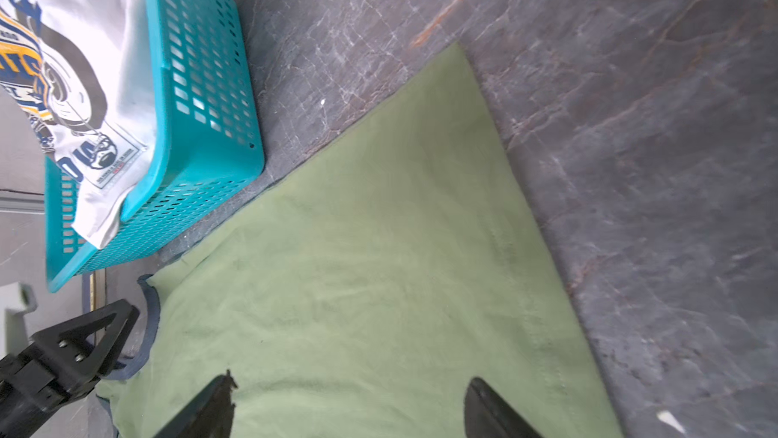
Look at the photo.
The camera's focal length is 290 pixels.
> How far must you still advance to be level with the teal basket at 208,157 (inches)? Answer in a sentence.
Counting only the direction the gripper points, the teal basket at 208,157 is ahead of the jaw tips by 5.8 in.
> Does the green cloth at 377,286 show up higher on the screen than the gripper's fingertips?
Yes.
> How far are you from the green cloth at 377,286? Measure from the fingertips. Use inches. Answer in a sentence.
The green cloth at 377,286 sits 4.2 in from the gripper's fingertips.
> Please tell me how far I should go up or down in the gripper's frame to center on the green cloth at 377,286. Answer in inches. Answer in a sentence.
The up/down offset of the green cloth at 377,286 from the tool axis, in the gripper's frame, is 1.4 in down.
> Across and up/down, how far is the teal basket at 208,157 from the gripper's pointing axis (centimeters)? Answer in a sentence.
To center the teal basket at 208,157 on the tool axis, the gripper moves 10.8 cm left and 3.5 cm up.
